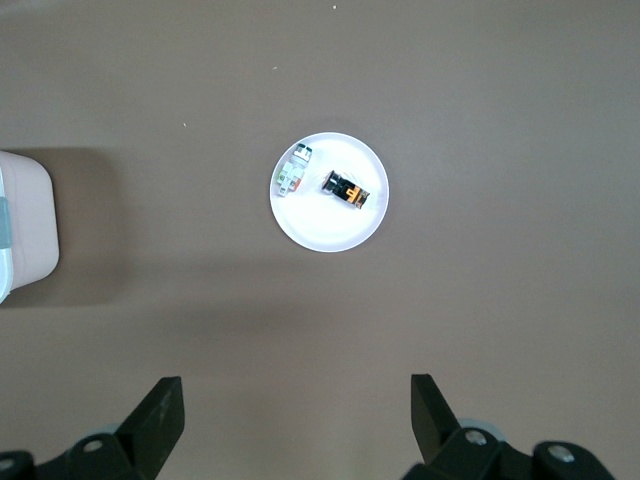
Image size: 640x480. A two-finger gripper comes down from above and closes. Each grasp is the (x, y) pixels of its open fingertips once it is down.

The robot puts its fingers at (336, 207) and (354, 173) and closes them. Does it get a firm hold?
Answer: Yes

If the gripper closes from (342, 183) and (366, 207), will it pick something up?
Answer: No

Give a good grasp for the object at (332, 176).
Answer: [[336, 203], [352, 176]]

